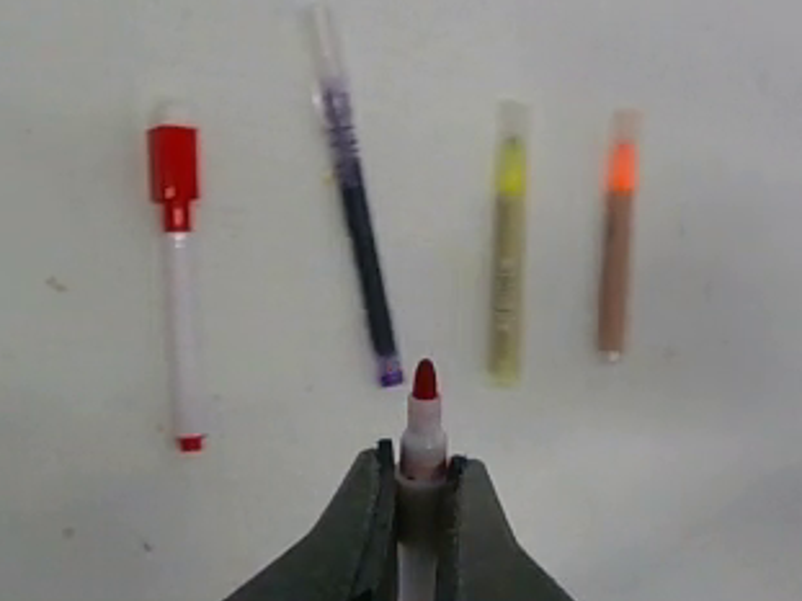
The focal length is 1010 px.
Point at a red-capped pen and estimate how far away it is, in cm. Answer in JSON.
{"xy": [176, 272], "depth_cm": 33.0}
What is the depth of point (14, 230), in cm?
29.9
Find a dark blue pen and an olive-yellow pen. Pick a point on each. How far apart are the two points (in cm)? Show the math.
Dark blue pen: pixel (352, 210), depth ≈ 37.5 cm
Olive-yellow pen: pixel (504, 241), depth ≈ 42.7 cm
Gap in the image plane ≈ 5.8 cm
Depth gap = 42.7 − 37.5 = 5.2 cm
Distance = √(gap in the image plane² + depth gap²) = √(5.8² + 5.2²) = 7.8 cm
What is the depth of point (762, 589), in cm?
56.1
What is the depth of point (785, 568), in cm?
57.8
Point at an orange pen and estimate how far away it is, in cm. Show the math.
Position in the image: (617, 236)
Edge pixels: (609, 357), (626, 112)
Apparent size = √((626 − 609)² + (357 − 112)²) = 246 px
True size ≈ 12.0 cm
Distance = focal length × true size ÷ apparent size = 1010 × 12.0 ÷ 246 = 49.3 cm
